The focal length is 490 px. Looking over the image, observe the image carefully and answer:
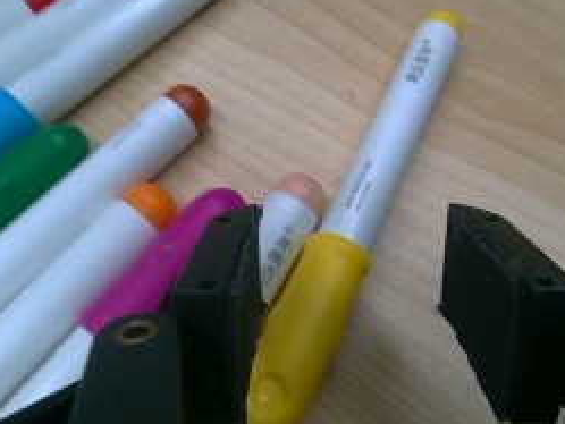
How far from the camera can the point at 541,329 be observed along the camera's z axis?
69 mm

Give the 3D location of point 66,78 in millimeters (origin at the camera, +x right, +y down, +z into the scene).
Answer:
(-61, -38, 143)

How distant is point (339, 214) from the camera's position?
12.6cm

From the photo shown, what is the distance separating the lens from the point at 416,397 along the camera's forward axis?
0.391ft

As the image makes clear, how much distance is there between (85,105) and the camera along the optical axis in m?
0.154

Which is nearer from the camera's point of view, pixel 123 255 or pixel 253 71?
pixel 123 255

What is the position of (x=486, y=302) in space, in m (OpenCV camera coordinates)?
(0.034, 0.015, 0.080)

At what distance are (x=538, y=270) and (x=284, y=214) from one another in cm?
6.6

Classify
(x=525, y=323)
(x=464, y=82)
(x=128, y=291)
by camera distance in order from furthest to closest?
(x=464, y=82) > (x=128, y=291) > (x=525, y=323)

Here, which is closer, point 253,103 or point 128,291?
point 128,291

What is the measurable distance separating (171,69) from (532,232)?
122 mm

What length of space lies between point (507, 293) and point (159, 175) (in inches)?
4.03

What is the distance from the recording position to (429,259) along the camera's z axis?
0.440 ft

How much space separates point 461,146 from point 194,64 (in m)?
0.089

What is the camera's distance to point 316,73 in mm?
160

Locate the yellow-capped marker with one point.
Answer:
(305,329)

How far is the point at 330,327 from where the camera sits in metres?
0.113

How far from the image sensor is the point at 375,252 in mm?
135
